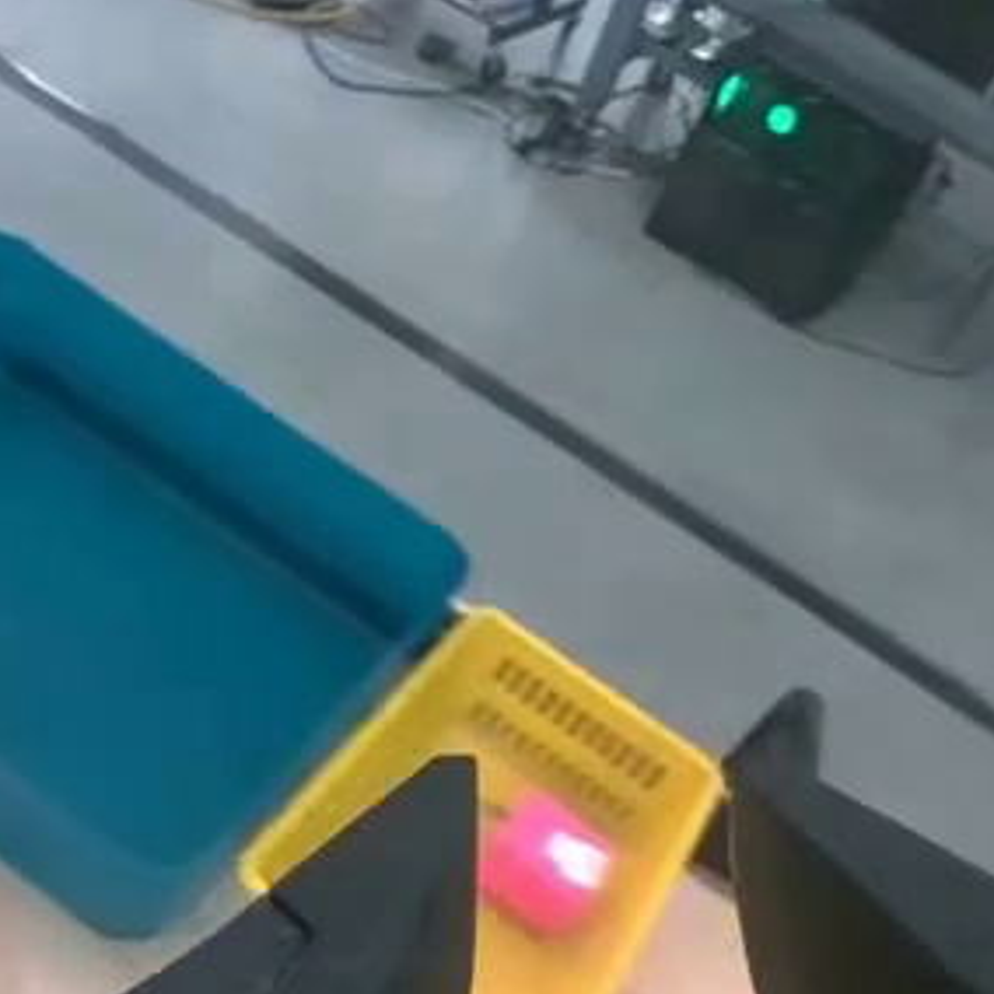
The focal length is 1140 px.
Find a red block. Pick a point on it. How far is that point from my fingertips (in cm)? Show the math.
Where the fingertips would meet: pixel (616, 801), depth ≈ 10.9 cm
Red block: pixel (551, 862), depth ≈ 39.9 cm
Forward = object depth − fingertip depth = 39.9 − 10.9 = 29.0 cm
Right of the fingertips ≈ 0.5 cm
Down from the fingertips ≈ 7.1 cm
Total distance = √(forward² + right² + down²) = √(29.0² + 0.5² + 7.1²) = 29.9 cm
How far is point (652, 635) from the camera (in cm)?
180.7
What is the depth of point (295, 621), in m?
0.472
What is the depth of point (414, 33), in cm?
301.8
